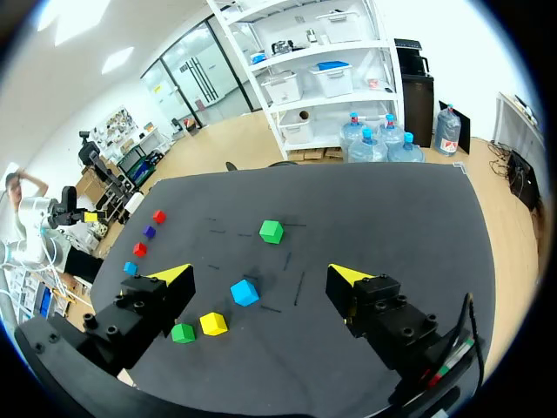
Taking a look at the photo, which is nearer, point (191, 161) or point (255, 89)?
point (255, 89)

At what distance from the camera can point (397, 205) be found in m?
0.280

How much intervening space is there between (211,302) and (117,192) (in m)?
2.659

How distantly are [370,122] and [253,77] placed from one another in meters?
0.972

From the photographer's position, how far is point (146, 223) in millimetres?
579

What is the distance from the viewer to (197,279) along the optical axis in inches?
13.25

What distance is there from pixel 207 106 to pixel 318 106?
9.720 feet

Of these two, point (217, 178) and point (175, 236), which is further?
point (217, 178)

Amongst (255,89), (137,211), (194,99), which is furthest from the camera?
(194,99)

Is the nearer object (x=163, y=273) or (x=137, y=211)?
(x=163, y=273)

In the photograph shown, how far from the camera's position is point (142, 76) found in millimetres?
3101

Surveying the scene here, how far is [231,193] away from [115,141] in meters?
4.794

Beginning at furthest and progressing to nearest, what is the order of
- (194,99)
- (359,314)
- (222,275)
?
(194,99) → (222,275) → (359,314)

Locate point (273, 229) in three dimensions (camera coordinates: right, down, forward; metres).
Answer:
(0.013, 0.047, 0.319)

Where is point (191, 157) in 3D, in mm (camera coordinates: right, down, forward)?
(-1339, -805, 3014)

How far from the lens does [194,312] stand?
0.286m

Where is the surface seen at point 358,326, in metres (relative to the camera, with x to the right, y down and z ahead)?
(0.041, 0.056, 0.061)

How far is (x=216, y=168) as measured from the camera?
91.47 inches

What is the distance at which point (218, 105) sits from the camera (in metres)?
3.502

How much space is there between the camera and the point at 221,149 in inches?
106.14

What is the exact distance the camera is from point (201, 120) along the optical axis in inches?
156.12

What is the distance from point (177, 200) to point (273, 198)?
1.190ft

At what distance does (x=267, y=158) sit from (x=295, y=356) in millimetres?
1959
